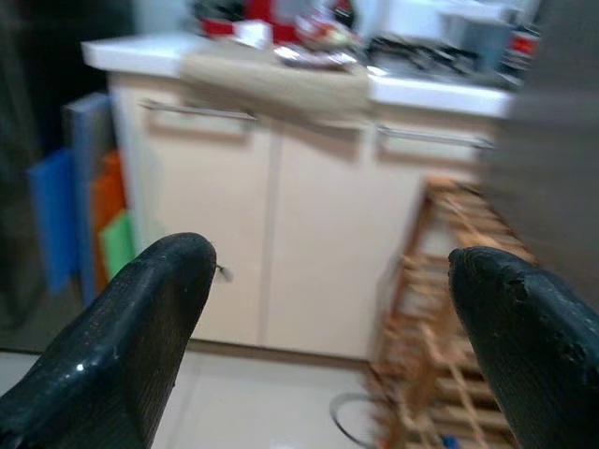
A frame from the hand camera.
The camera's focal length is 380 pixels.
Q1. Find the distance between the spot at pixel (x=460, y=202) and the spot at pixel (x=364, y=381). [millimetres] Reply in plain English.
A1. A string stretched from the spot at pixel (x=460, y=202) to the spot at pixel (x=364, y=381) would measure 597 millimetres.

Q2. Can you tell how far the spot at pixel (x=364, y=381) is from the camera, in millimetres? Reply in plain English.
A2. The distance from the camera to the spot at pixel (x=364, y=381) is 1015 millimetres.

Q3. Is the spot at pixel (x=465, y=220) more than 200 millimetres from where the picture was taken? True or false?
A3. True.

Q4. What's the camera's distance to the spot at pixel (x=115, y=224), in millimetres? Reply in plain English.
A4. The estimated depth of the spot at pixel (x=115, y=224) from the camera is 790 millimetres.

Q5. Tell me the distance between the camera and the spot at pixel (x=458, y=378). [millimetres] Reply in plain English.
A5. The range from the camera to the spot at pixel (x=458, y=378) is 553 millimetres.

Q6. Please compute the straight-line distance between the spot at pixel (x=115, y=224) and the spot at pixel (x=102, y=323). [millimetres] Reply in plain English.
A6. The Euclidean distance from the spot at pixel (x=115, y=224) to the spot at pixel (x=102, y=323) measures 811 millimetres.

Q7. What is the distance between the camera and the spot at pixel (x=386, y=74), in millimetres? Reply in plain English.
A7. The spot at pixel (x=386, y=74) appears at a camera distance of 673 millimetres.

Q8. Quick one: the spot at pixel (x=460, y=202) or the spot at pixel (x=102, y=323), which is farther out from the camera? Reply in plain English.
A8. Looking at the spot at pixel (x=102, y=323) and the spot at pixel (x=460, y=202), the one further back is the spot at pixel (x=460, y=202).

